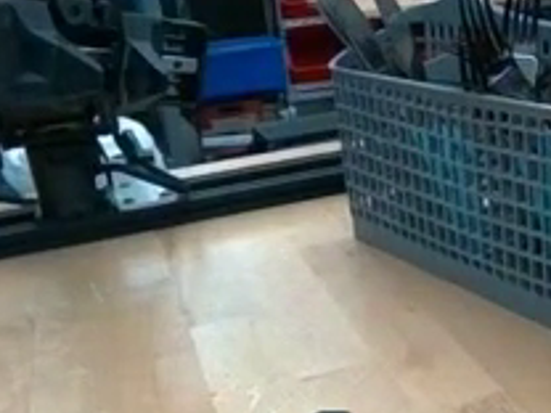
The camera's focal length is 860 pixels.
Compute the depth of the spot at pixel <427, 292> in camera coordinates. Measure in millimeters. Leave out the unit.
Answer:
541
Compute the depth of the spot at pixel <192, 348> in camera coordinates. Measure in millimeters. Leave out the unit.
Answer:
518
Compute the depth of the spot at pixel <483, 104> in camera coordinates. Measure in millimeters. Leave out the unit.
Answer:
475
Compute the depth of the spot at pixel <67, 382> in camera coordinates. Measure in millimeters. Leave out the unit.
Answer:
501
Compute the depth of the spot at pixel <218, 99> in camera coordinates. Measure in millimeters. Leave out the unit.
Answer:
3746
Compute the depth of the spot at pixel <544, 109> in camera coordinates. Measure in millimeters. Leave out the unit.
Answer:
430
